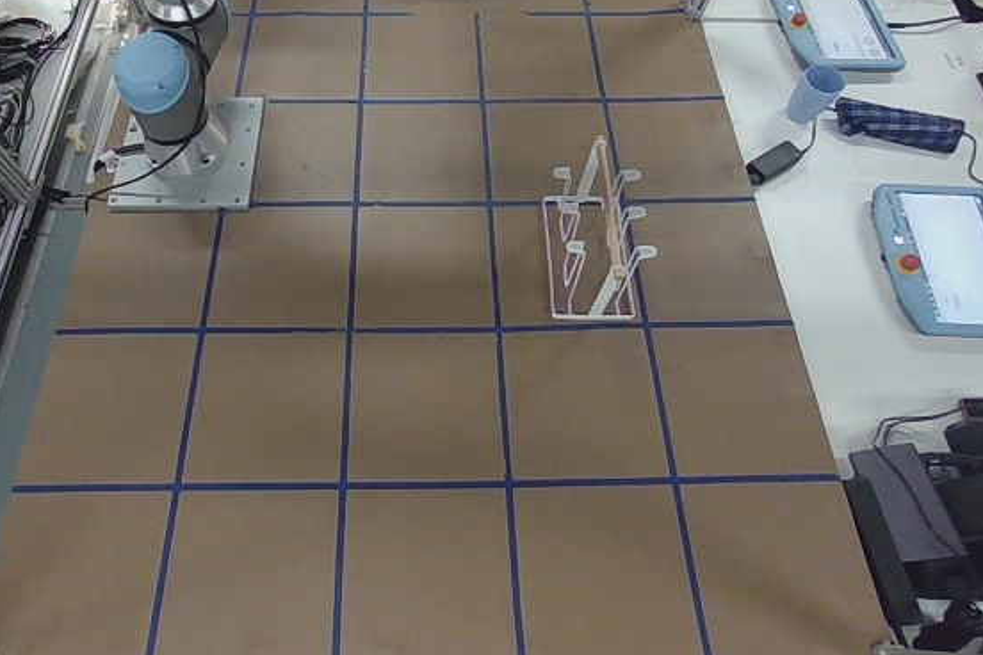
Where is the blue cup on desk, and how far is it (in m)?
(816, 86), 1.295 m
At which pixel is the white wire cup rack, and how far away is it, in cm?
(592, 262), 111.7 cm
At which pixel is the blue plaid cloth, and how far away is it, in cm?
(855, 116), 133.2 cm
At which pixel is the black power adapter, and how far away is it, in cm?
(759, 168), 127.4 cm
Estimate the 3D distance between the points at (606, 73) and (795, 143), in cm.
40.6
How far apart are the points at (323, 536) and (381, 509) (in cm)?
8.8
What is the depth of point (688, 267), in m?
1.113
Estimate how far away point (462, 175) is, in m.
1.216
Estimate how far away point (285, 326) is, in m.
1.066
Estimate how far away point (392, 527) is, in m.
0.918
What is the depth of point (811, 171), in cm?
129.9
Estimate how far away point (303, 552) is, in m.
0.905
